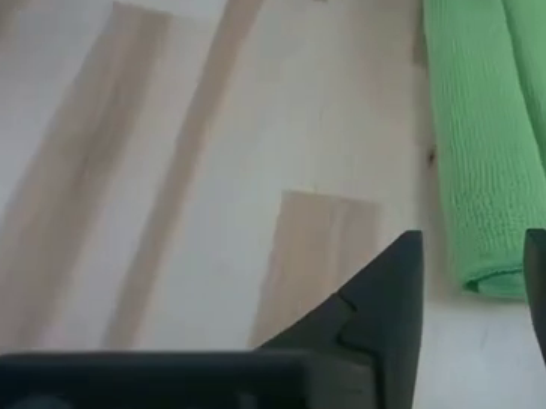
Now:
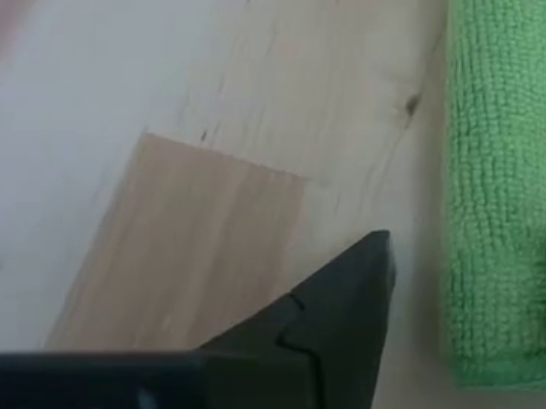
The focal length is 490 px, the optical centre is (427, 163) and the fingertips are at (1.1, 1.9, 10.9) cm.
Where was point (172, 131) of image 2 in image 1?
[302, 189]
